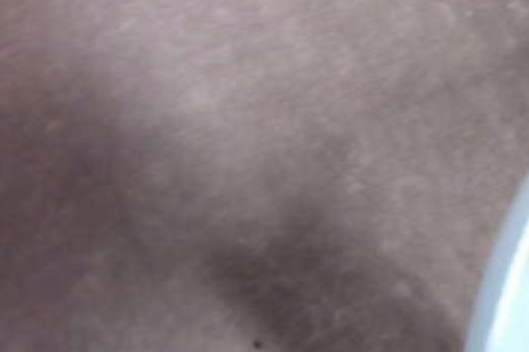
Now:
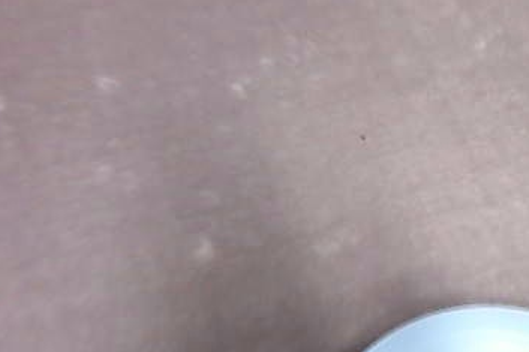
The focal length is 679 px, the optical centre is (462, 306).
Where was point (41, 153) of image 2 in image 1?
out of view
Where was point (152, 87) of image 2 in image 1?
out of view
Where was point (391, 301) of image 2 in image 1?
[41, 103]
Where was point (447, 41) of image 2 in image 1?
out of view
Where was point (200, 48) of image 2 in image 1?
out of view
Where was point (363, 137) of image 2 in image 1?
out of view
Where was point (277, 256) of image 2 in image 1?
out of view
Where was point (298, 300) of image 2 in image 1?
out of view
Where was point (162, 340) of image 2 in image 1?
out of view
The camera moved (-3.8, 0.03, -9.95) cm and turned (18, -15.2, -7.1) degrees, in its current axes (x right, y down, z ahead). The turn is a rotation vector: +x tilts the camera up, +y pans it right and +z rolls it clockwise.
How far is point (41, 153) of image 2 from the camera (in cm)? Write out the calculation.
Match in image 1: out of view, so can't triangulate
Depth by eye ~ 41.9 cm
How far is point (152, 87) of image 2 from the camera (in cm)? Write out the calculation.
Match in image 1: out of view, so can't triangulate
Depth by eye ~ 45.5 cm
